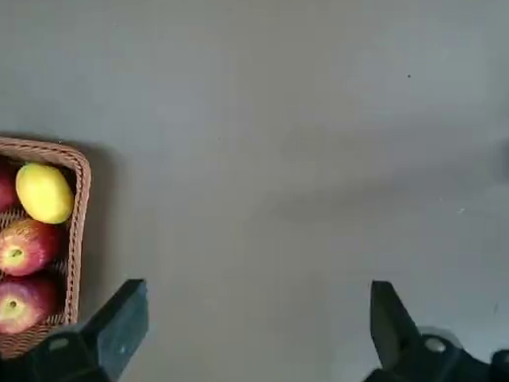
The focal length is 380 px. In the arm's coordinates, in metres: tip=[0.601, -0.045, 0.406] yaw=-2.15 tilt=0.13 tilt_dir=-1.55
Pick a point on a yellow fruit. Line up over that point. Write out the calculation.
Yellow fruit: at (44, 191)
Where the gripper would land: (251, 181)
Error right in the picture ≈ -0.265 m
Error up in the picture ≈ -0.004 m
Picture right, in the arm's axes = (cos(yaw), sin(yaw)) = (cos(-2.15), sin(-2.15)) = (-0.547, -0.837)
Picture up, in the arm's axes = (-sin(yaw), cos(yaw)) = (0.837, -0.547)
Move = error right × picture right + error up × picture up = -0.265 × (-0.547, -0.837) + (-0.004) × (0.837, -0.547) = (0.142, 0.224) m
New position = tip + move = (0.601, -0.045) + (0.142, 0.224) = (0.743, 0.179) m
Distance to move = √(0.142² + 0.224²) = 0.265 m
Lined up before moving (within 0.02 m)? 0.265 ≥ 0.02, so no
